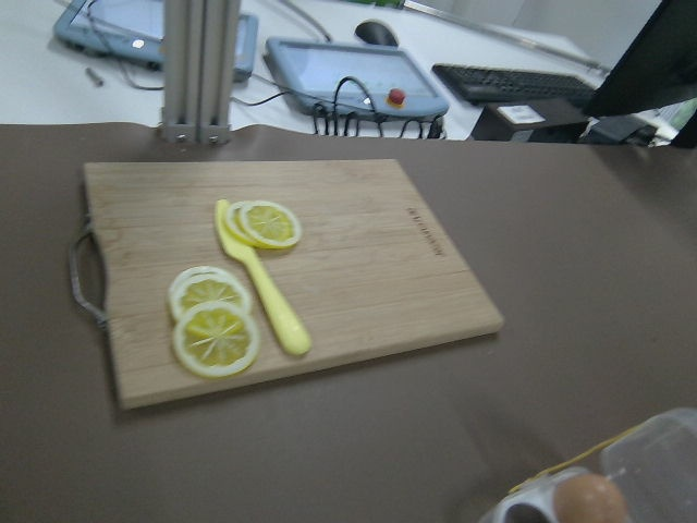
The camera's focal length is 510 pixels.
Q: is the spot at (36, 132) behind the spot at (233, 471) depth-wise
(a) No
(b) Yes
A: b
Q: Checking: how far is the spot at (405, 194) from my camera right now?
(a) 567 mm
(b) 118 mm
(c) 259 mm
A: a
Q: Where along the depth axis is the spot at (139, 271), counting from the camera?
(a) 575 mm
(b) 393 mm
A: b
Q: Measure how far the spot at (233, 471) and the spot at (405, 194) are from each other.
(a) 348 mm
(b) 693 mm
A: a
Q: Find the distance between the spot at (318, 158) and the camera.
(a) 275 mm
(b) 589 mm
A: b
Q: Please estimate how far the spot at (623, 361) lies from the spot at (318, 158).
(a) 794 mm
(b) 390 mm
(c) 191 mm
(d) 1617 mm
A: b
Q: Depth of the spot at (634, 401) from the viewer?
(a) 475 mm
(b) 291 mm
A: a
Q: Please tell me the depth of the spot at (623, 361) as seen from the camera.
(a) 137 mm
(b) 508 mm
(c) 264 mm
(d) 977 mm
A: b
